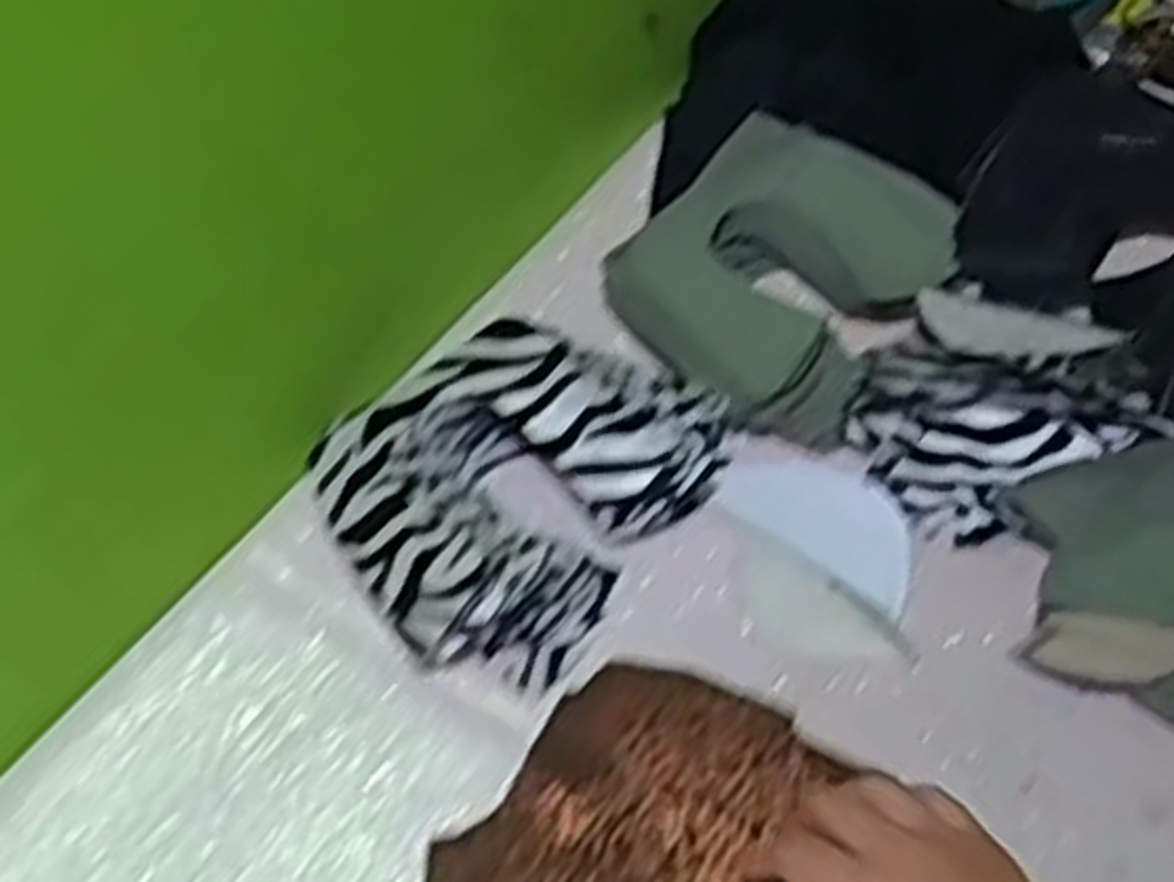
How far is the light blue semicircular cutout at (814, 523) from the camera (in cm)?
70.3
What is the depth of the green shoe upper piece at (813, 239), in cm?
77.4
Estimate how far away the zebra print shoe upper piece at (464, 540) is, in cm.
69.7
